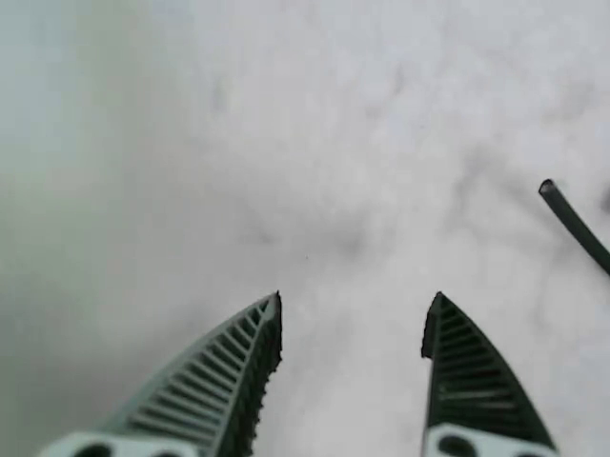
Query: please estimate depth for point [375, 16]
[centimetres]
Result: Estimated at 13.4 centimetres.
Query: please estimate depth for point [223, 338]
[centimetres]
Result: Estimated at 10.5 centimetres.
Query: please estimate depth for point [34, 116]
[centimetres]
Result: Estimated at 14.6 centimetres.
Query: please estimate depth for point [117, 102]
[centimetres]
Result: Estimated at 14.3 centimetres.
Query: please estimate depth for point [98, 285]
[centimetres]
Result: Estimated at 14.7 centimetres.
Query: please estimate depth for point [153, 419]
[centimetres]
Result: Estimated at 8.3 centimetres.
